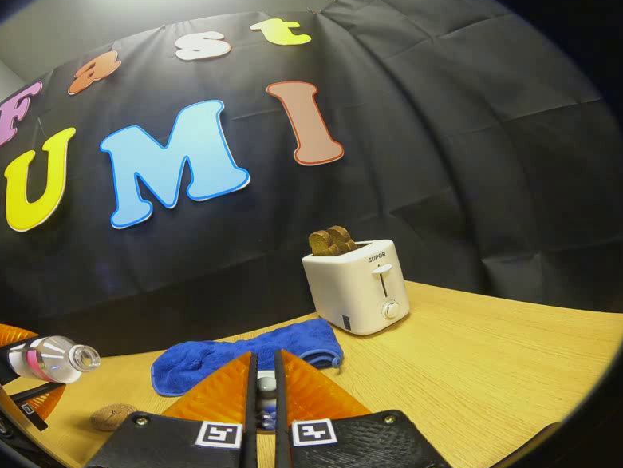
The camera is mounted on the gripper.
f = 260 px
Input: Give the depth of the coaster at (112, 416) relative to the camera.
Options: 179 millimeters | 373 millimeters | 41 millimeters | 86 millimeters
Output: 179 millimeters
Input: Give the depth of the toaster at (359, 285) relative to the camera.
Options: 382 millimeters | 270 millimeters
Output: 382 millimeters
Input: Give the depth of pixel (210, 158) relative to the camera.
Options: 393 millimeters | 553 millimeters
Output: 553 millimeters
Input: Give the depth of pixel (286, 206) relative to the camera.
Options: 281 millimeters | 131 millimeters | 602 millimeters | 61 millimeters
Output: 602 millimeters
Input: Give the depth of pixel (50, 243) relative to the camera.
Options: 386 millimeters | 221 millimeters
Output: 386 millimeters
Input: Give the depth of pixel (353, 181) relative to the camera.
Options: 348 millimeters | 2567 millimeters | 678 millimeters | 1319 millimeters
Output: 678 millimeters
